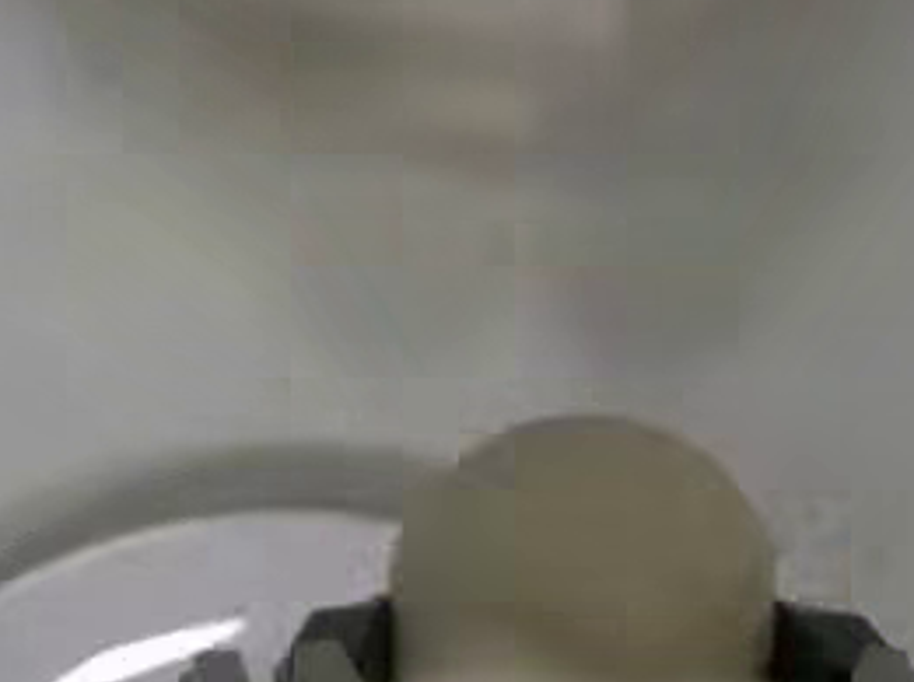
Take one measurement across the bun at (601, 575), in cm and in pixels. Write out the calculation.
Actual span ≈ 7.4 cm
Endpoints: (393, 575), (775, 575)
Span in pixels = 775 - 393 = 382 px
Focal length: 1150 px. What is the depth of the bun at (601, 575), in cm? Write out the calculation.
Distance = focal length * actual span / span in pixels = 1150 * 7.4 / 382 = 22.3 cm
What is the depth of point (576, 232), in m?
0.437
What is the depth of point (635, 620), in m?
0.208
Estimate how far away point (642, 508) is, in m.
0.218
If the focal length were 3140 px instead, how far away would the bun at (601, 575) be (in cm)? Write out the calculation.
Distance = focal length * actual span / span in pixels = 3140 * 7.4 / 382 = 60.8 cm
